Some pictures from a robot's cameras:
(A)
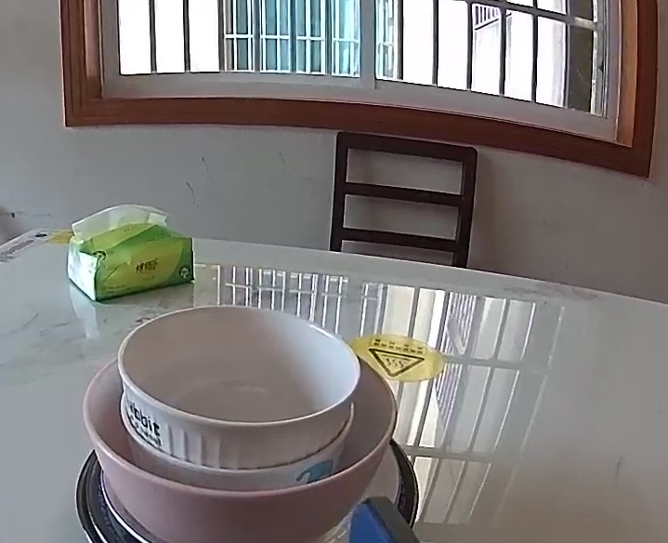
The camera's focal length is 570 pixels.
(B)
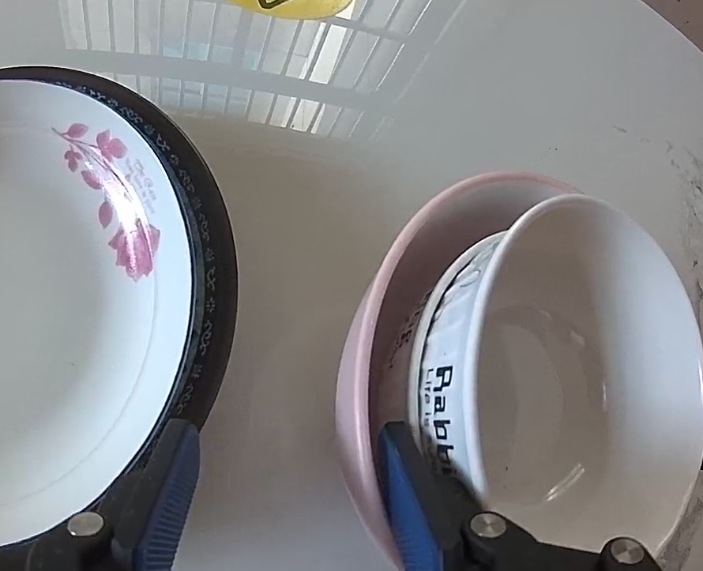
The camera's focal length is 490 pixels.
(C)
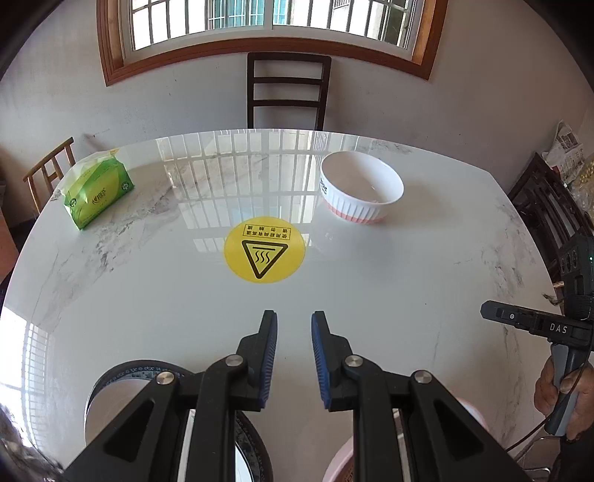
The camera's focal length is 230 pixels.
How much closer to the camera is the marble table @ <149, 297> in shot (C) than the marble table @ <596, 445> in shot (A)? 21.3 cm
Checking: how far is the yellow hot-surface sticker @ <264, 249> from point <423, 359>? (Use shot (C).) About 22.5 cm
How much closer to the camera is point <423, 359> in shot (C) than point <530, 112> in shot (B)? 9.4 cm
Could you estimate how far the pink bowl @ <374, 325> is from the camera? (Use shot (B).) About 12.0 cm
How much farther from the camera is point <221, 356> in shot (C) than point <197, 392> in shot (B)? 5.7 cm
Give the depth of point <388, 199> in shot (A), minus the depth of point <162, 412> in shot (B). 125.6 cm
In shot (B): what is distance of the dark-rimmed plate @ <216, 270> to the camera About 15.3 cm
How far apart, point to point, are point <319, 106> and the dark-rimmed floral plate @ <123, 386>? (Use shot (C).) About 107.7 cm
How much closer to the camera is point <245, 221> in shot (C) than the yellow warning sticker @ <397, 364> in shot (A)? 24.5 cm
